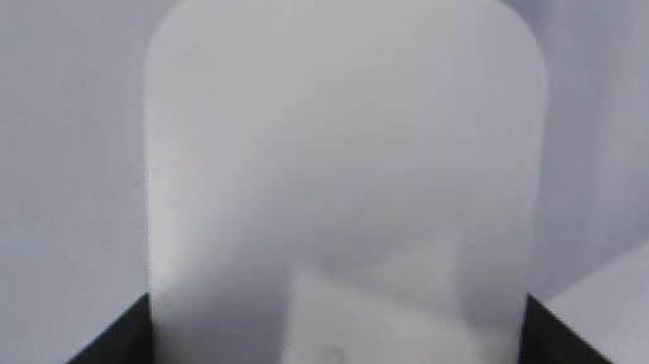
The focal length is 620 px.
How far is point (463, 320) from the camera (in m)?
0.104
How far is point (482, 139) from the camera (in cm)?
9.8
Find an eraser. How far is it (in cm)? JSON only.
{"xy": [339, 194], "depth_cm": 10.0}
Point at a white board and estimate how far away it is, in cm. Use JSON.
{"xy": [30, 108], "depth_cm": 12.7}
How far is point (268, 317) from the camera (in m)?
0.105
